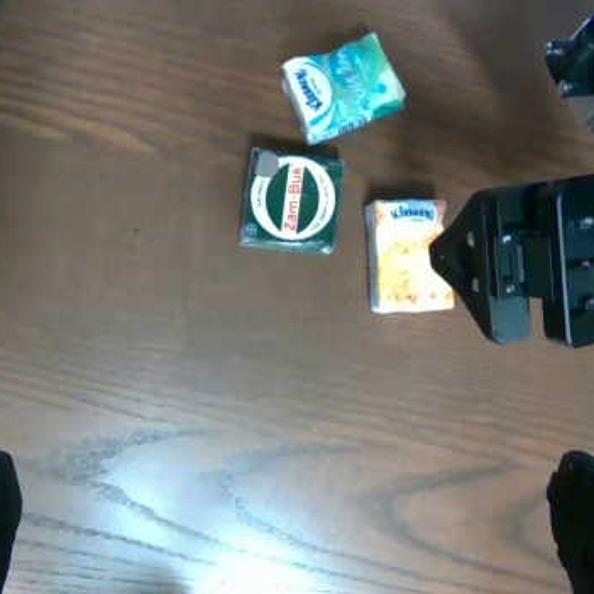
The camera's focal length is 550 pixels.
Input: How distant is the mint wipes pack at (341, 85) from the gripper fingertips? Answer in a sentence.
Output: The Euclidean distance from the gripper fingertips to the mint wipes pack at (341, 85) is 12.4 in.
